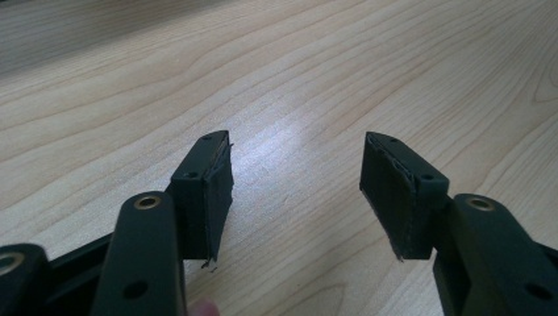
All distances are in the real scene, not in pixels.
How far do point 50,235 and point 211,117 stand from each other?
0.249 feet

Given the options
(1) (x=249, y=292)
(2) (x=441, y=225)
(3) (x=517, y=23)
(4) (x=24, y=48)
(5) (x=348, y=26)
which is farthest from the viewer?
(3) (x=517, y=23)

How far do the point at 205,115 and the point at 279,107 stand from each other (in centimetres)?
3.6

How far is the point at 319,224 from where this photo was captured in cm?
12.3

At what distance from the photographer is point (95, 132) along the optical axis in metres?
0.120

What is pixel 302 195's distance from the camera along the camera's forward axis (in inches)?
5.01

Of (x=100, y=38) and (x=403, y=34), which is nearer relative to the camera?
(x=100, y=38)

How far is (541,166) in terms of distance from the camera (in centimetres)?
16.3

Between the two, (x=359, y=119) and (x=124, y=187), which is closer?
(x=124, y=187)

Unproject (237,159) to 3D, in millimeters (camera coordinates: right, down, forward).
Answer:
(-18, 1, 128)

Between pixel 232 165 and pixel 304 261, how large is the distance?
5.1 cm

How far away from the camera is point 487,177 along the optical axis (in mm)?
152

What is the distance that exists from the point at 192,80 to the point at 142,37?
0.036m

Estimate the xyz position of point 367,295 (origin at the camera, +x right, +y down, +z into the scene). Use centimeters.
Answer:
(3.7, 5.6, 11.5)

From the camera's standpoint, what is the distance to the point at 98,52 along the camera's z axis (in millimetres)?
135

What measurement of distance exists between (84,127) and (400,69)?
171 millimetres

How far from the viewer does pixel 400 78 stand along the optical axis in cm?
16.9

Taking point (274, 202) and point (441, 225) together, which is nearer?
point (441, 225)

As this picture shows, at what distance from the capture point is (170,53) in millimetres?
144

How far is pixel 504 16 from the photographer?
22.0cm

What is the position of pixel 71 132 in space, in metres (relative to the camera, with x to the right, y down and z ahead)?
(-0.086, -0.010, 0.118)

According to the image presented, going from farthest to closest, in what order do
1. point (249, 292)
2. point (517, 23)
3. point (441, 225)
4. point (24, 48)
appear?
point (517, 23) → point (24, 48) → point (249, 292) → point (441, 225)

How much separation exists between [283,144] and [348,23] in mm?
100
